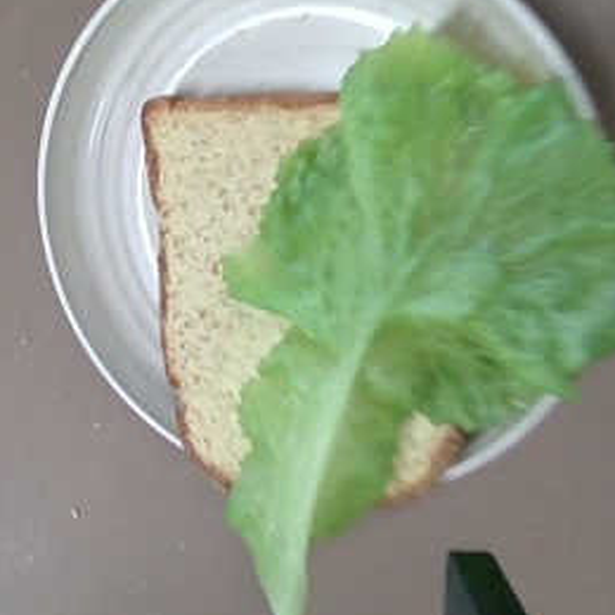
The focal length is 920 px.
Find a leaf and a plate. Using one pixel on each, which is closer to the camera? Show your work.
Leaf: pixel (452, 261), depth: about 26.5 cm
Plate: pixel (114, 93), depth: about 33.1 cm
Compare the depths: 26.5 < 33.1
Closer: leaf
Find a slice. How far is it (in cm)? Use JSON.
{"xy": [206, 282], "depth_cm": 31.8}
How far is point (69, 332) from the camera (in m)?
0.384
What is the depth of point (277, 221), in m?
0.288
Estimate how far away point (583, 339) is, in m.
0.262
